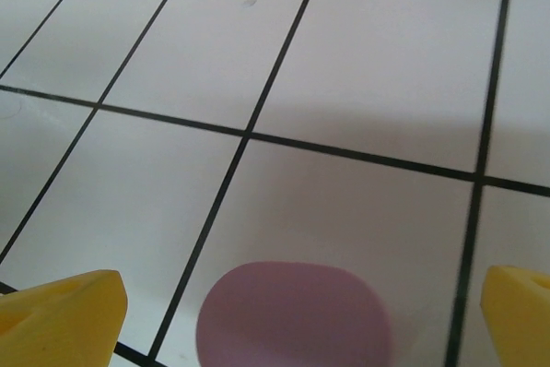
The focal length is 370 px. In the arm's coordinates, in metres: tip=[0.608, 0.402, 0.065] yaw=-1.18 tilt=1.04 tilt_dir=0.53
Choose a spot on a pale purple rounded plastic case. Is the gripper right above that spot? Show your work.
Pale purple rounded plastic case: at (273, 315)
Spot straight below the gripper: (322, 304)
Offset right in the picture ~ -0.016 m
Offset up in the picture ~ -0.003 m
Picture right, in the arm's axes = (cos(yaw), sin(yaw)) = (cos(-1.18), sin(-1.18)) = (0.381, -0.925)
Picture up, in the arm's axes = (-sin(yaw), cos(yaw)) = (0.925, 0.381)
Move = offset right * picture right + offset up * picture up = -0.016 * (0.381, -0.925) + (-0.003) * (0.925, 0.381) = (-0.009, 0.014) m
Target = tip + move = (0.608, 0.402) + (-0.009, 0.014) = (0.599, 0.416) m
Distance to move = sqrt((-0.009)**2 + 0.014**2) = 0.017 m
Lined up (within 0.02 m)? 0.017 < 0.02, so yes
